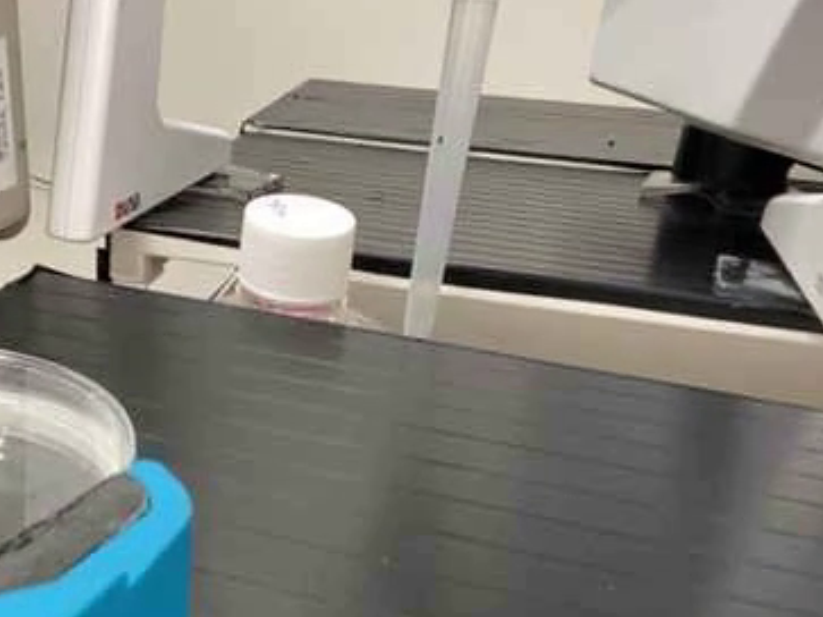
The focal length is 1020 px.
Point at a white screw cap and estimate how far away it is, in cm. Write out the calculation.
Location: (298, 237)
Edge pixels: (242, 245), (350, 255)
Apparent size = √((350 − 242)² + (255 − 245)²) = 108 px
Real size ≈ 3.6 cm
Depth = focal length × real size ÷ apparent size = 1020 × 3.6 ÷ 108 = 34.0 cm
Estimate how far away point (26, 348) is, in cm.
29.5
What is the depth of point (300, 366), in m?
0.299
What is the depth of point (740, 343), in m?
0.375
